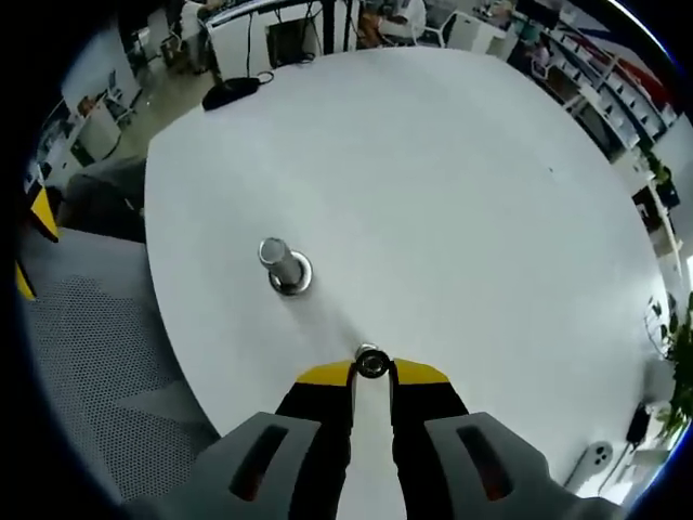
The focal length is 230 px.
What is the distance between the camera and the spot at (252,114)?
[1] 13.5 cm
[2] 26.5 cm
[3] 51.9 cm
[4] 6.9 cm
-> [2]
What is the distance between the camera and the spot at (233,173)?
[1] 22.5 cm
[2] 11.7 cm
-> [1]
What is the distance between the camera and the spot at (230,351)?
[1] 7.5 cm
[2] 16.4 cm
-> [2]
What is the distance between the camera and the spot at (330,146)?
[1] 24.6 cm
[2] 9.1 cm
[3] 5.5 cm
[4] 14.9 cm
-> [1]
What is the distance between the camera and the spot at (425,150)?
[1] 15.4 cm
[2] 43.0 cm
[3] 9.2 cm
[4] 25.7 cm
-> [4]
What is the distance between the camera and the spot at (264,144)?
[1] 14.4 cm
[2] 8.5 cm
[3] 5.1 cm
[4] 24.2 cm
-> [4]
